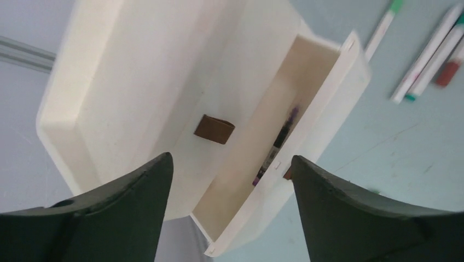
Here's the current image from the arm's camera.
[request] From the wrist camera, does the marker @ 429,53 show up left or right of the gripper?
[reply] Right
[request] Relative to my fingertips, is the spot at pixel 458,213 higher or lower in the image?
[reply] Lower
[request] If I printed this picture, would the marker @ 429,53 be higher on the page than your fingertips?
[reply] Yes
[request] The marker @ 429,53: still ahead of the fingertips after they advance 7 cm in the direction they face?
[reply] Yes
